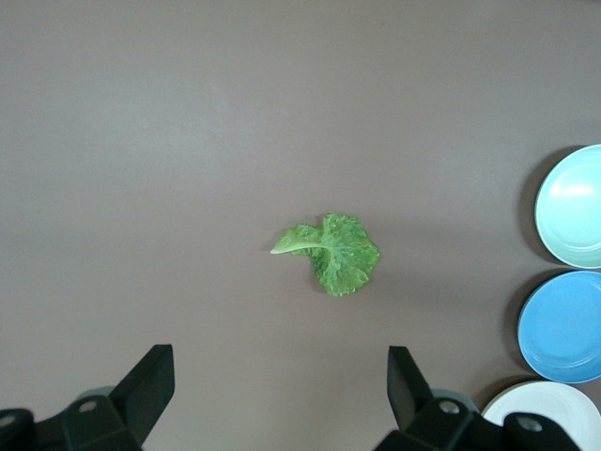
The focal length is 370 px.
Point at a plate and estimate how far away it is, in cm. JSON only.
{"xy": [568, 201], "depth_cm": 59.2}
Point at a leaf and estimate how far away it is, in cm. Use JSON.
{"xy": [339, 248], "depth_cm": 58.5}
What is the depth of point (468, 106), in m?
0.574
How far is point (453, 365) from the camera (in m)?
0.638
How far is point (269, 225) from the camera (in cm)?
59.5
